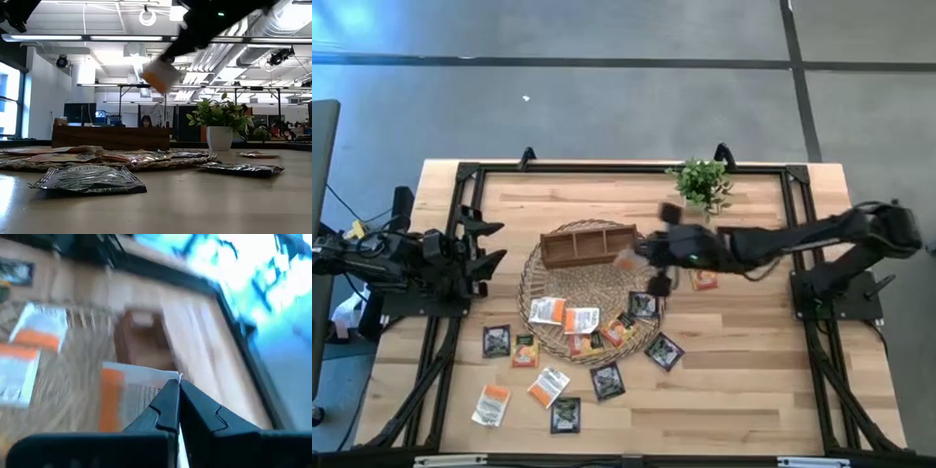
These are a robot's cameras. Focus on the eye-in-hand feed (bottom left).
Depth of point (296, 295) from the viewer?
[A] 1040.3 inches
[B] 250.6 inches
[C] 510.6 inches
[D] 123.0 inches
[D] 123.0 inches
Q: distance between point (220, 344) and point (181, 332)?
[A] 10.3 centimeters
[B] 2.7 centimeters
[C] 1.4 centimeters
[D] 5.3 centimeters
[A] 10.3 centimeters
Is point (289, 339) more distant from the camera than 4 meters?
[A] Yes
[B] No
[B] No
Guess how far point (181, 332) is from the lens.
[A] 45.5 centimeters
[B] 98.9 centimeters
[A] 45.5 centimeters
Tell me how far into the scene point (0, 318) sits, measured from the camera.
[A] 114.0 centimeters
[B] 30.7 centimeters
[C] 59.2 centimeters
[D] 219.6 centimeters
[B] 30.7 centimeters
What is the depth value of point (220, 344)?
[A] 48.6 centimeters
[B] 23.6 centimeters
[A] 48.6 centimeters
